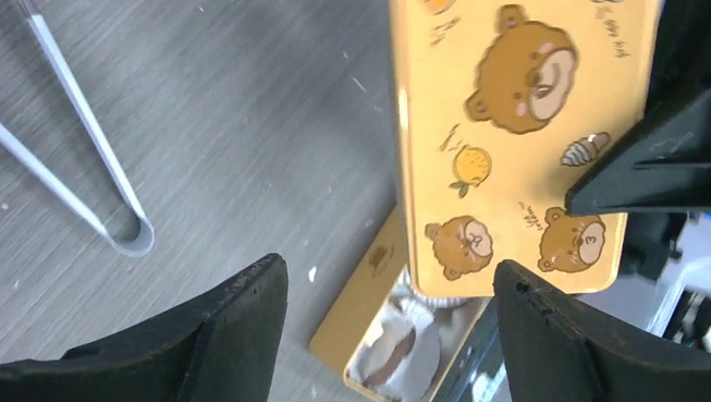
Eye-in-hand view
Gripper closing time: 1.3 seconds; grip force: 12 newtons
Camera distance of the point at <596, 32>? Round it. It's 19 cm away.
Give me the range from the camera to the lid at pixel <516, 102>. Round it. I'd say 21 cm.
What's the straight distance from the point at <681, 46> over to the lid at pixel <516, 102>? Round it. approx 8 cm
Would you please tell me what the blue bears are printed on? The bears are brown rather than blue, and they are printed on the yellowish panel held by the gripper.
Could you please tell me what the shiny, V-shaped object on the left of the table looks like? A pair of tweezers or tongs
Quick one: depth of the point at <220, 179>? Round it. Roughly 32 cm.
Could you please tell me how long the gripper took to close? The gripper took 1.3 seconds to close.
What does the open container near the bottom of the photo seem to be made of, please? Thin metal
